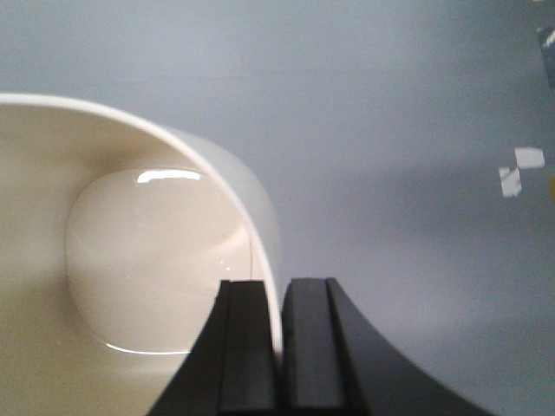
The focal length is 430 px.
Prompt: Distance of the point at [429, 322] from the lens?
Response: 107.7cm

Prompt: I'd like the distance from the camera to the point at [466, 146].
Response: 113.1cm

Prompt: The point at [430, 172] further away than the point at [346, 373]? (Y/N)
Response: Y

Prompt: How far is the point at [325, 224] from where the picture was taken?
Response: 112.2cm

